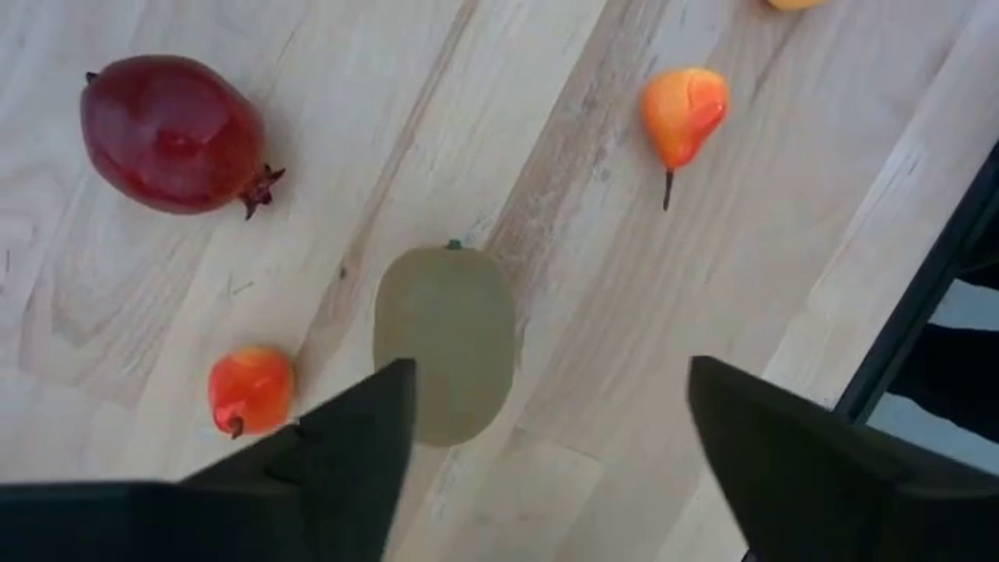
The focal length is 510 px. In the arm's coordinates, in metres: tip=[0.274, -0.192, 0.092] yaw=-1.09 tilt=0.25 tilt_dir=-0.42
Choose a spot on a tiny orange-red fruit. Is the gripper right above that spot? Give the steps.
Tiny orange-red fruit: at (250, 389)
Where the gripper would land: (499, 309)
Gap right in the picture: about -0.085 m
Gap up in the picture: about -0.029 m
Picture right, in the arm's axes = (cos(yaw), sin(yaw)) = (cos(-1.09), sin(-1.09)) = (0.462, -0.887)
Picture up, in the arm's axes = (-sin(yaw), cos(yaw)) = (0.887, 0.462)
Move = gap right * picture right + gap up * picture up = -0.085 * (0.462, -0.887) + (-0.029) * (0.887, 0.462) = (-0.065, 0.062) m
Target = tip + move = (0.274, -0.192) + (-0.065, 0.062) = (0.209, -0.130) m
Length of the move = sqrt((-0.065)^2 + 0.062^2) = 0.090 m
Lined up (within 0.02 m)? 0.090 >= 0.02, so no
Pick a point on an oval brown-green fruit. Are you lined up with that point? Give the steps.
Oval brown-green fruit: at (442, 339)
Where the gripper would land: (499, 309)
Gap right in the picture: about -0.019 m
Gap up in the picture: about -0.007 m
Picture right, in the arm's axes = (cos(yaw), sin(yaw)) = (cos(-1.09), sin(-1.09)) = (0.462, -0.887)
Picture up, in the arm's axes = (-sin(yaw), cos(yaw)) = (0.887, 0.462)
Move = gap right * picture right + gap up * picture up = -0.019 * (0.462, -0.887) + (-0.007) * (0.887, 0.462) = (-0.015, 0.014) m
Target = tip + move = (0.274, -0.192) + (-0.015, 0.014) = (0.259, -0.178) m
Length of the move = sqrt((-0.015)^2 + 0.014^2) = 0.021 m
Lined up (within 0.02 m)? 0.021 >= 0.02, so no
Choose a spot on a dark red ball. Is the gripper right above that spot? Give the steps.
Dark red ball: at (172, 133)
Where the gripper would land: (499, 309)
Gap right in the picture: about -0.092 m
Gap up in the picture: about 0.055 m
Picture right, in the arm's axes = (cos(yaw), sin(yaw)) = (cos(-1.09), sin(-1.09)) = (0.462, -0.887)
Picture up, in the arm's axes = (-sin(yaw), cos(yaw)) = (0.887, 0.462)
Move = gap right * picture right + gap up * picture up = -0.092 * (0.462, -0.887) + 0.055 * (0.887, 0.462) = (0.006, 0.107) m
Target = tip + move = (0.274, -0.192) + (0.006, 0.107) = (0.280, -0.085) m
Length of the move = sqrt(0.006^2 + 0.107^2) = 0.107 m
Lined up (within 0.02 m)? 0.107 >= 0.02, so no
